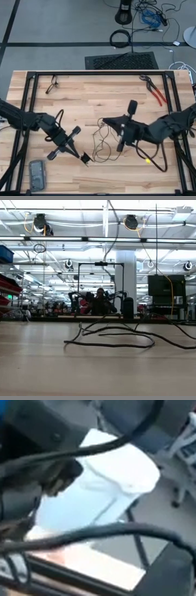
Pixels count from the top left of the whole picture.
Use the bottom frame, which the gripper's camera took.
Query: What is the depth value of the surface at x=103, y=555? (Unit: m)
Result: Around 0.914m.
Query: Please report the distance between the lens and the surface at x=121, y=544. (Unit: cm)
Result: Around 264.2cm.
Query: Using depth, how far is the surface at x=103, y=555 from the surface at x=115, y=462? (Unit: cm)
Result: Around 98.3cm.
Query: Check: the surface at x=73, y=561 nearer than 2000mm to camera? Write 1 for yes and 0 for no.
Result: 1
